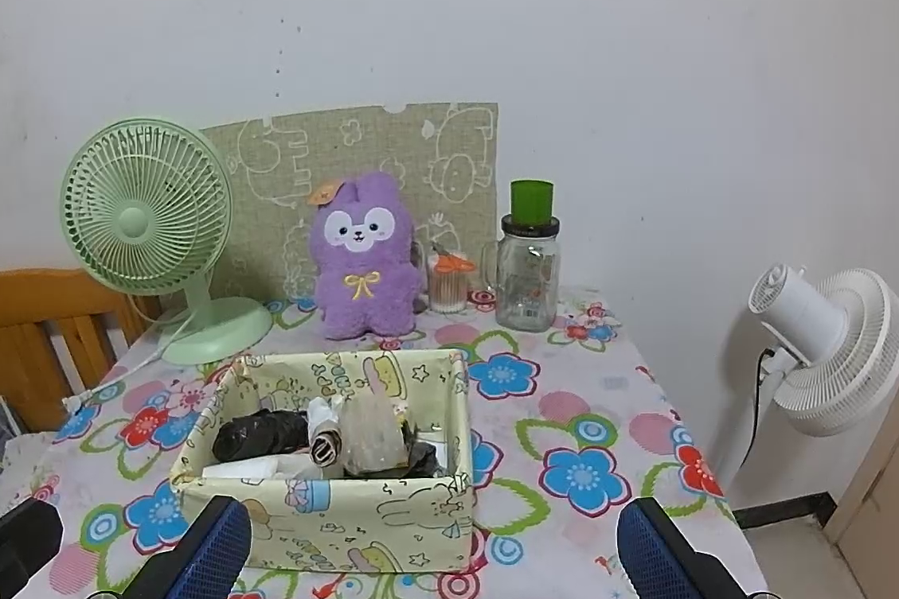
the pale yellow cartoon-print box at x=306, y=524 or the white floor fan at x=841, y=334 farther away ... The white floor fan.
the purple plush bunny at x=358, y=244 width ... 0.125 m.
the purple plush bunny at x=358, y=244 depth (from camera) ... 0.598 m.
